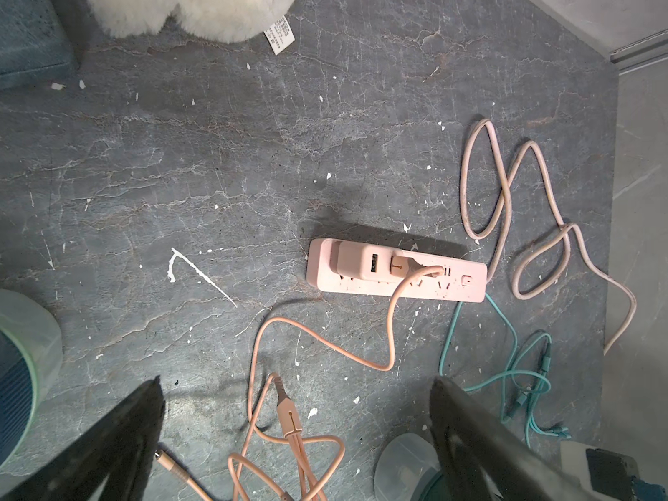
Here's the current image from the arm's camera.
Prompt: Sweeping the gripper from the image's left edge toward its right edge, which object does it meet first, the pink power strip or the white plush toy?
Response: the white plush toy

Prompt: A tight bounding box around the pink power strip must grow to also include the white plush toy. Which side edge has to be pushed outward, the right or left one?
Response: left

